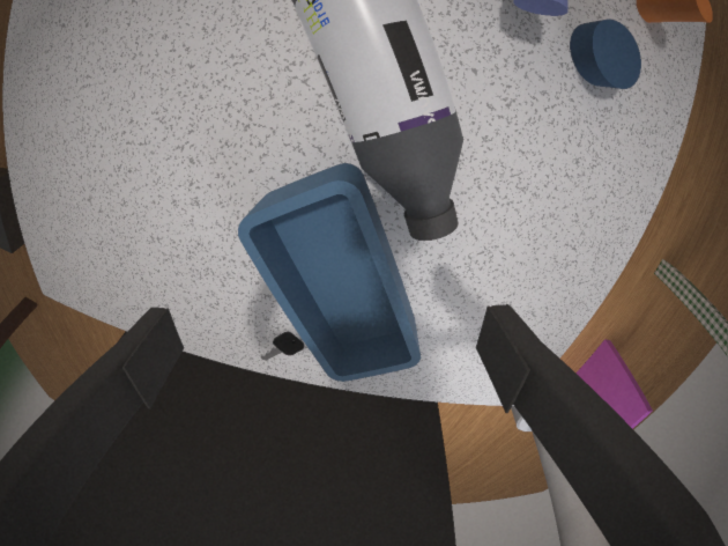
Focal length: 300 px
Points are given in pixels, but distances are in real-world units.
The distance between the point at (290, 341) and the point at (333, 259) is 10.1 centimeters.
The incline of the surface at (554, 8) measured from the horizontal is 90°.
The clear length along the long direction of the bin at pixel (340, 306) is 13.6 centimeters.
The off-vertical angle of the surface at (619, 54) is 90°.
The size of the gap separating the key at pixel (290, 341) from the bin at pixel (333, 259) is 2.9 centimeters.
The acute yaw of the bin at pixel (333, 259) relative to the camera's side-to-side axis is 70°.
